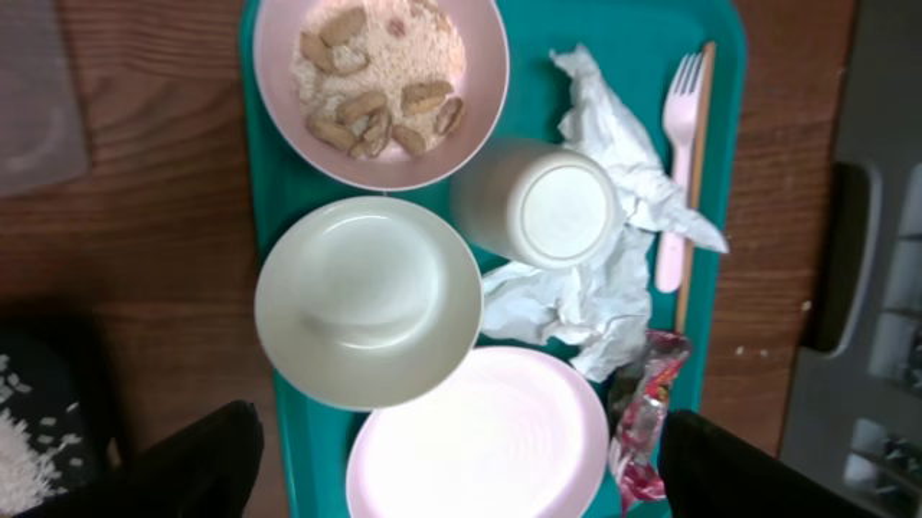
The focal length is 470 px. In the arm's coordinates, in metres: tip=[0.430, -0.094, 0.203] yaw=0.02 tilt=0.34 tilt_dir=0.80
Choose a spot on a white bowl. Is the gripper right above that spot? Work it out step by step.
White bowl: at (369, 295)
Going straight down, the gripper lands at: (382, 246)
Gap right in the picture ≈ -0.009 m
Gap up in the picture ≈ -0.032 m
Picture right, in the arm's axes = (cos(yaw), sin(yaw)) = (cos(0.02), sin(0.02)) = (1.000, 0.020)
Picture up, in the arm's axes = (-sin(yaw), cos(yaw)) = (-0.020, 1.000)
Move = gap right × picture right + gap up × picture up = -0.009 × (1.000, 0.020) + (-0.032) × (-0.020, 1.000) = (-0.008, -0.032) m
New position = tip + move = (0.430, -0.094) + (-0.008, -0.032) = (0.422, -0.126) m
Length of the move = √((-0.008)² + (-0.032)²) = 0.033 m
Lined up (within 0.02 m)? 0.033 ≥ 0.02, so no
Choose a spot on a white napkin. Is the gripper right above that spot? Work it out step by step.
White napkin: at (581, 304)
Going straight down, the gripper lands at: (382, 246)
Gap right in the picture ≈ 0.127 m
Gap up in the picture ≈ -0.042 m
Picture right, in the arm's axes = (cos(yaw), sin(yaw)) = (cos(0.02), sin(0.02)) = (1.000, 0.020)
Picture up, in the arm's axes = (-sin(yaw), cos(yaw)) = (-0.020, 1.000)
Move = gap right × picture right + gap up × picture up = 0.127 × (1.000, 0.020) + (-0.042) × (-0.020, 1.000) = (0.128, -0.039) m
New position = tip + move = (0.430, -0.094) + (0.128, -0.039) = (0.558, -0.133) m
Length of the move = √(0.128² + (-0.039)²) = 0.134 m
Lined up (within 0.02 m)? 0.134 ≥ 0.02, so no
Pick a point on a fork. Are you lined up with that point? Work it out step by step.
Fork: at (680, 110)
Going straight down, the gripper lands at: (382, 246)
Gap right in the picture ≈ 0.195 m
Gap up in the picture ≈ 0.084 m
Picture right, in the arm's axes = (cos(yaw), sin(yaw)) = (cos(0.02), sin(0.02)) = (1.000, 0.020)
Picture up, in the arm's axes = (-sin(yaw), cos(yaw)) = (-0.020, 1.000)
Move = gap right × picture right + gap up × picture up = 0.195 × (1.000, 0.020) + 0.084 × (-0.020, 1.000) = (0.193, 0.088) m
New position = tip + move = (0.430, -0.094) + (0.193, 0.088) = (0.623, -0.006) m
Length of the move = √(0.193² + 0.088²) = 0.212 m
Lined up (within 0.02 m)? 0.212 ≥ 0.02, so no
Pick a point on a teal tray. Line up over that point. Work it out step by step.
Teal tray: at (638, 33)
Going straight down, the gripper lands at: (382, 246)
Gap right in the picture ≈ 0.162 m
Gap up in the picture ≈ 0.129 m
Picture right, in the arm's axes = (cos(yaw), sin(yaw)) = (cos(0.02), sin(0.02)) = (1.000, 0.020)
Picture up, in the arm's axes = (-sin(yaw), cos(yaw)) = (-0.020, 1.000)
Move = gap right × picture right + gap up × picture up = 0.162 × (1.000, 0.020) + 0.129 × (-0.020, 1.000) = (0.159, 0.132) m
New position = tip + move = (0.430, -0.094) + (0.159, 0.132) = (0.589, 0.038) m
Length of the move = √(0.159² + 0.132²) = 0.207 m
Already lined up (within 0.02 m)? 0.207 ≥ 0.02, so no
